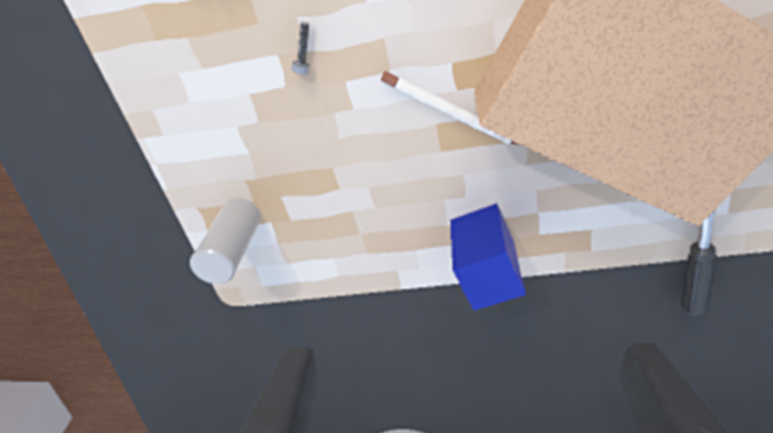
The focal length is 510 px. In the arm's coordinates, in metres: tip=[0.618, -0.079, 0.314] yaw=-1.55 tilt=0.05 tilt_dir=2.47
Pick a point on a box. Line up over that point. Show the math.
Box: at (644, 78)
Where the gripper would land: (444, 23)
Error right in the picture ≈ 0.108 m
Error up in the picture ≈ -0.016 m
Picture right, in the arm's axes = (cos(yaw), sin(yaw)) = (cos(-1.55), sin(-1.55)) = (0.021, -1.000)
Picture up, in the arm's axes = (-sin(yaw), cos(yaw)) = (1.000, 0.021)
Move = error right * picture right + error up * picture up = 0.108 * (0.021, -1.000) + (-0.016) * (1.000, 0.021) = (-0.014, -0.108) m
New position = tip + move = (0.618, -0.079) + (-0.014, -0.108) = (0.604, -0.187) m
Distance to move = sqrt((-0.014)^2 + (-0.108)^2) = 0.109 m
Lined up before moving (within 0.02 m)? 0.109 >= 0.02, so no
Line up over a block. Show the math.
Block: at (485, 257)
Where the gripper would land: (444, 23)
Error right in the picture ≈ 0.029 m
Error up in the picture ≈ -0.140 m
Picture right, in the arm's axes = (cos(yaw), sin(yaw)) = (cos(-1.55), sin(-1.55)) = (0.021, -1.000)
Picture up, in the arm's axes = (-sin(yaw), cos(yaw)) = (1.000, 0.021)
Move = error right * picture right + error up * picture up = 0.029 * (0.021, -1.000) + (-0.140) * (1.000, 0.021) = (-0.139, -0.032) m
New position = tip + move = (0.618, -0.079) + (-0.139, -0.032) = (0.479, -0.111) m
Distance to move = sqrt((-0.139)^2 + (-0.032)^2) = 0.143 m
Lined up before moving (within 0.02 m)? 0.143 >= 0.02, so no
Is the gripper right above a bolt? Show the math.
Bolt: at (301, 50)
Where the gripper would land: (444, 23)
Error right in the picture ≈ -0.091 m
Error up in the picture ≈ -0.014 m
Picture right, in the arm's axes = (cos(yaw), sin(yaw)) = (cos(-1.55), sin(-1.55)) = (0.021, -1.000)
Picture up, in the arm's axes = (-sin(yaw), cos(yaw)) = (1.000, 0.021)
Move = error right * picture right + error up * picture up = -0.091 * (0.021, -1.000) + (-0.014) * (1.000, 0.021) = (-0.016, 0.091) m
New position = tip + move = (0.618, -0.079) + (-0.016, 0.091) = (0.602, 0.012) m
Distance to move = sqrt((-0.016)^2 + 0.091^2) = 0.092 m
Lined up (within 0.02 m)? 0.092 >= 0.02, so no
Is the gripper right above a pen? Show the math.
Pen: at (439, 104)
Where the gripper would land: (444, 23)
Error right in the picture ≈ -0.003 m
Error up in the picture ≈ -0.051 m
Picture right, in the arm's axes = (cos(yaw), sin(yaw)) = (cos(-1.55), sin(-1.55)) = (0.021, -1.000)
Picture up, in the arm's axes = (-sin(yaw), cos(yaw)) = (1.000, 0.021)
Move = error right * picture right + error up * picture up = -0.003 * (0.021, -1.000) + (-0.051) * (1.000, 0.021) = (-0.051, 0.002) m
New position = tip + move = (0.618, -0.079) + (-0.051, 0.002) = (0.567, -0.077) m
Distance to move = sqrt((-0.051)^2 + 0.002^2) = 0.051 m
Lined up (within 0.02 m)? 0.051 >= 0.02, so no
